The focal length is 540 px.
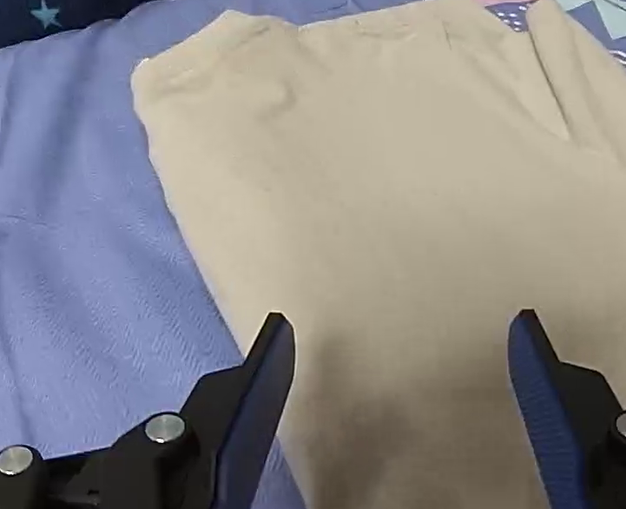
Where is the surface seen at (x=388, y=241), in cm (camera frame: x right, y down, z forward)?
(2.8, -0.5, 19.5)

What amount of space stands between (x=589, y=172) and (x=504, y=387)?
0.379 ft

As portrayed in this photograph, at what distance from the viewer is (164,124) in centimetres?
23.9

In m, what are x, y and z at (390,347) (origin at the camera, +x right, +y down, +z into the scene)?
(0.024, 0.030, 0.170)

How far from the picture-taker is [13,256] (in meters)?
0.202

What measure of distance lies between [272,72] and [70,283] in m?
0.144

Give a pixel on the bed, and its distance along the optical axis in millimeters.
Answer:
(3, 181), 234 millimeters

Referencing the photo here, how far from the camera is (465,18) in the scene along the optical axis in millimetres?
309

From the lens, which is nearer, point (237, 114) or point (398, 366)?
point (398, 366)

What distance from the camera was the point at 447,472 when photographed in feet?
0.478

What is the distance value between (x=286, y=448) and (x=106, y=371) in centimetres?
7.0

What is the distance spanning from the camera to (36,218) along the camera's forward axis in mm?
218

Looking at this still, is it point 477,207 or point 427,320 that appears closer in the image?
point 427,320

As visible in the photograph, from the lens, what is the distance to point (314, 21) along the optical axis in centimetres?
32.8

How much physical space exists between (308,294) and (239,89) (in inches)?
4.73

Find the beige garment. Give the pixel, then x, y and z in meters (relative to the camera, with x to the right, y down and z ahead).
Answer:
(437, 215), at (0.048, -0.015, 0.203)

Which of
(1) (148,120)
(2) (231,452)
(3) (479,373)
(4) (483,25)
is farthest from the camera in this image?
(4) (483,25)

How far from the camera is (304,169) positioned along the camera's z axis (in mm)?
218

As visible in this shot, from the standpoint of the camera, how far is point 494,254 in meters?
0.192
